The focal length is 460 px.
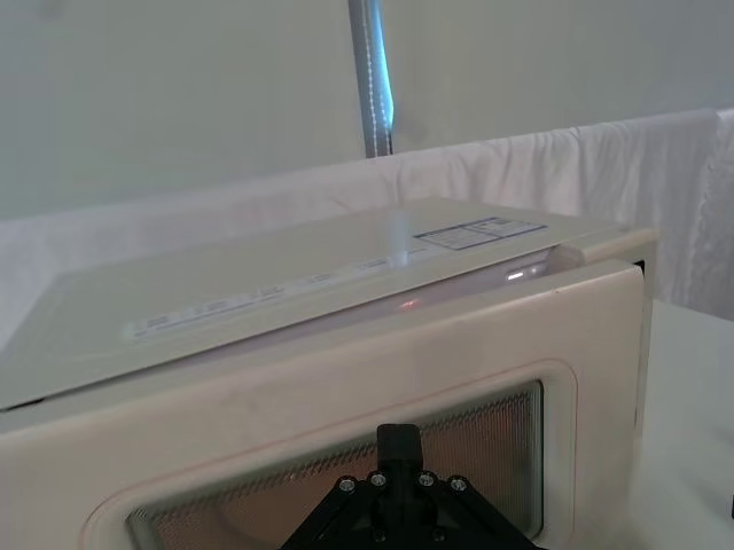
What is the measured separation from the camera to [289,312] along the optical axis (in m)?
0.258

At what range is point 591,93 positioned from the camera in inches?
42.22

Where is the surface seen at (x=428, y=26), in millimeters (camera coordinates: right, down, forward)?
(114, -488, 883)

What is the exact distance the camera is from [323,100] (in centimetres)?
82.6

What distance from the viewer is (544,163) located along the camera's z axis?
0.749 metres

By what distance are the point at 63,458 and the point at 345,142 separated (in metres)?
0.754

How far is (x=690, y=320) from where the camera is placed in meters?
0.692

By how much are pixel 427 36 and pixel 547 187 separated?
1.290 feet

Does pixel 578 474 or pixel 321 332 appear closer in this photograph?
pixel 321 332

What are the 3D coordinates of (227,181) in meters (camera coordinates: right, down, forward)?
(-0.246, -0.164, 0.785)

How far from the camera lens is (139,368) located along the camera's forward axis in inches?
8.35

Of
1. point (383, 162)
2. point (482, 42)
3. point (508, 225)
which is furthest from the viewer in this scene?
point (482, 42)

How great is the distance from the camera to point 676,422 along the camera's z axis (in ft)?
1.575

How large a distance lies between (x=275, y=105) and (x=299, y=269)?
1.816ft

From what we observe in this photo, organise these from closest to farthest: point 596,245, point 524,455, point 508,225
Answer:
1. point 524,455
2. point 596,245
3. point 508,225

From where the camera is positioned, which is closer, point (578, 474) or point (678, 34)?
point (578, 474)

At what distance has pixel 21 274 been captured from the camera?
0.477 meters

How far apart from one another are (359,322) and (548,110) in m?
0.982

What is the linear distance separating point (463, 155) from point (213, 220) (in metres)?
0.374

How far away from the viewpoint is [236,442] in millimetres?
212

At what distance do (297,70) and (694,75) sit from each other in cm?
106.9

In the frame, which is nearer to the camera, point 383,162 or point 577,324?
point 577,324

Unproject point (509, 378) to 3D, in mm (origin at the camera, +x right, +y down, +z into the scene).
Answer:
(80, 59, 259)
